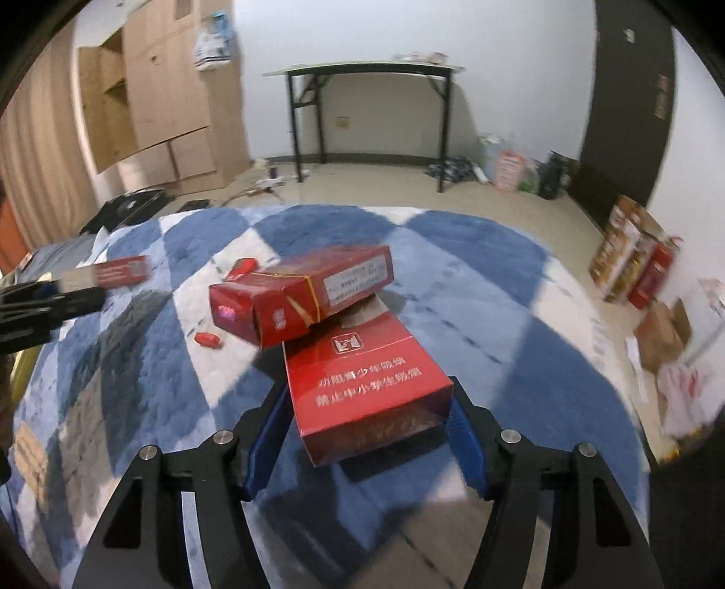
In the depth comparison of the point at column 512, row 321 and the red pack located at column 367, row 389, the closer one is the red pack located at column 367, row 389.
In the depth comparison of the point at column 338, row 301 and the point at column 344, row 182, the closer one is the point at column 338, row 301.
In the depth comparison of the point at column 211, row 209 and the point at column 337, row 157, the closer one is the point at column 211, row 209.
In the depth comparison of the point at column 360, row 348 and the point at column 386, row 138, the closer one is the point at column 360, row 348.
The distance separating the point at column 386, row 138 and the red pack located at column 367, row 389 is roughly 1.92 m.
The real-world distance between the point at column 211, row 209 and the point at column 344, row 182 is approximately 1.36 m.
